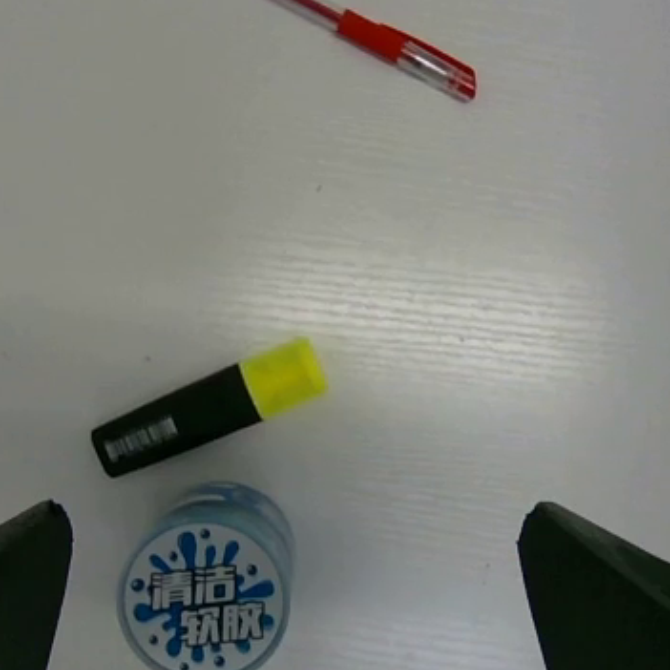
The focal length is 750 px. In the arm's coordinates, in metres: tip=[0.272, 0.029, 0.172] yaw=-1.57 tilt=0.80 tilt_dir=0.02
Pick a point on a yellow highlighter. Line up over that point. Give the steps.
Yellow highlighter: pixel (279, 378)
Spot straight below the gripper: (307, 432)
Gap right in the picture ~ -0.012 m
Gap up in the picture ~ 0.024 m
Picture right, in the arm's axes = (cos(yaw), sin(yaw)) = (cos(-1.57), sin(-1.57)) = (0.001, -1.000)
Picture up, in the arm's axes = (-sin(yaw), cos(yaw)) = (1.000, 0.001)
Move = gap right * picture right + gap up * picture up = -0.012 * (0.001, -1.000) + 0.024 * (1.000, 0.001) = (0.024, 0.012) m
Target = tip + move = (0.272, 0.029) + (0.024, 0.012) = (0.296, 0.041) m
Distance to move = sqrt(0.024**2 + 0.012**2) = 0.027 m
Lined up to begin with (within 0.02 m)? 0.027 >= 0.02, so no
